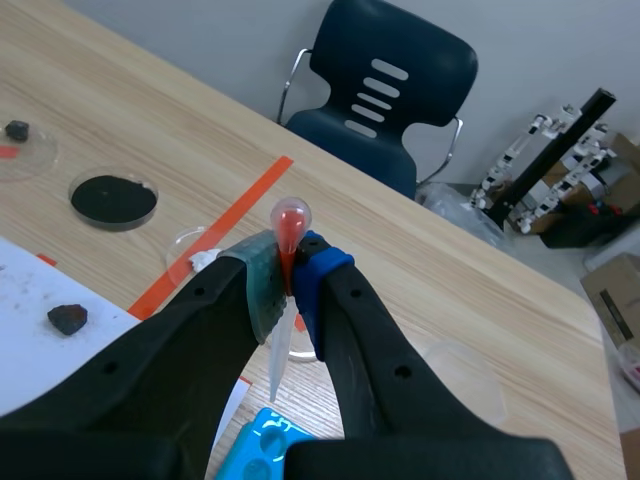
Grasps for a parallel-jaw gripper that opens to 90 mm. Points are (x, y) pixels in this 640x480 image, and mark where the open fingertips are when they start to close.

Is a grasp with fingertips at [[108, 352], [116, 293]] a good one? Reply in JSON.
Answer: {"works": false, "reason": "misses"}

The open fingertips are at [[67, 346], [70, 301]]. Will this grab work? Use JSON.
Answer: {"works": true}

